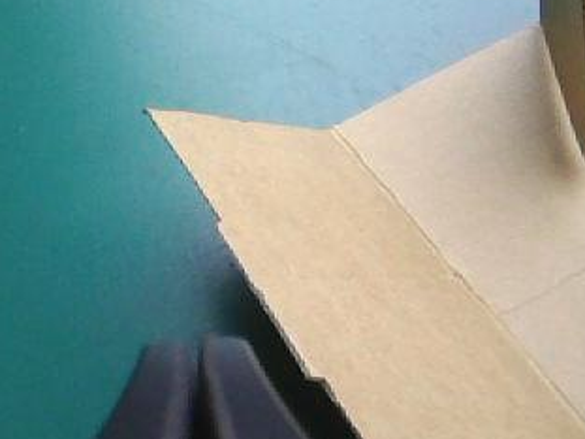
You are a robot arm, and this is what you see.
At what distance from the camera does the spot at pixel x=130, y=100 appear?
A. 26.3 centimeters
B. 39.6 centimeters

B

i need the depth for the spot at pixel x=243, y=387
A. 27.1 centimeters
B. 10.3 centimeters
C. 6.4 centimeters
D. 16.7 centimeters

B

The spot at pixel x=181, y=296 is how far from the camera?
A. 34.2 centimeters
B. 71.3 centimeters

A

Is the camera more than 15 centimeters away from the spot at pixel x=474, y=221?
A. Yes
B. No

A

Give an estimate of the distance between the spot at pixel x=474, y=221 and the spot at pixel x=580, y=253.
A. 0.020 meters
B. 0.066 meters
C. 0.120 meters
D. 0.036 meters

D

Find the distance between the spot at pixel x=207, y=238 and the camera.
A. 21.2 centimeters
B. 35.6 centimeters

B

